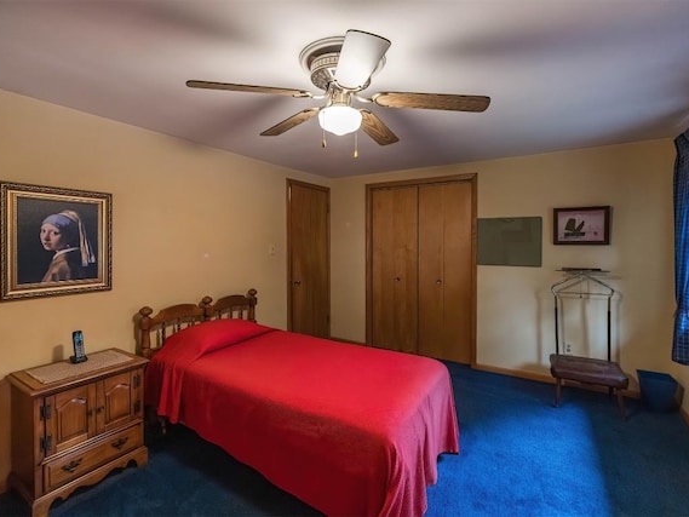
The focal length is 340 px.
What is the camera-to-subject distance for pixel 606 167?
10.4 feet

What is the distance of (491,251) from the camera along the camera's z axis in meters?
3.76

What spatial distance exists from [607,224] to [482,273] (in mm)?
1226

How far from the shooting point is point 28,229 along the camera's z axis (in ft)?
6.98

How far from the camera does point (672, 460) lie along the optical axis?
2.23 metres

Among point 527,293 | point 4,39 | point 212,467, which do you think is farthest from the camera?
point 527,293

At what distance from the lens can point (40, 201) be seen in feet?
7.14

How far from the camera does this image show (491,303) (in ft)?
12.4

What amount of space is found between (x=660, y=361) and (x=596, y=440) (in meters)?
1.25

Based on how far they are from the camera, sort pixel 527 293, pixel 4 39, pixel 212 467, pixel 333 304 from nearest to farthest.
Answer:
pixel 4 39
pixel 212 467
pixel 527 293
pixel 333 304

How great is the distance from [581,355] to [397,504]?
283 centimetres

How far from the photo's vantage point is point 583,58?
5.40ft

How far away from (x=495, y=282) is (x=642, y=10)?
2787mm

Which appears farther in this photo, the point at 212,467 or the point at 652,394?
the point at 652,394

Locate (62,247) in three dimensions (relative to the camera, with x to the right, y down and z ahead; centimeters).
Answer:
(-186, -7, 228)

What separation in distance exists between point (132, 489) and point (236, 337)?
3.75ft

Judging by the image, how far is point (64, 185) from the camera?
2298mm

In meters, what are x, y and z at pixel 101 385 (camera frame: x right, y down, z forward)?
(-1.47, 0.77, 2.08)

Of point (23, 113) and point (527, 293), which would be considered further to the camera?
point (527, 293)

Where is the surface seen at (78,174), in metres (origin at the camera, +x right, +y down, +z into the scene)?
(-1.82, -0.57, 2.36)

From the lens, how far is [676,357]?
8.61 ft

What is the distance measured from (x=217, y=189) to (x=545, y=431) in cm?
350

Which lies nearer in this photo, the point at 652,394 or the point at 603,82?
the point at 603,82
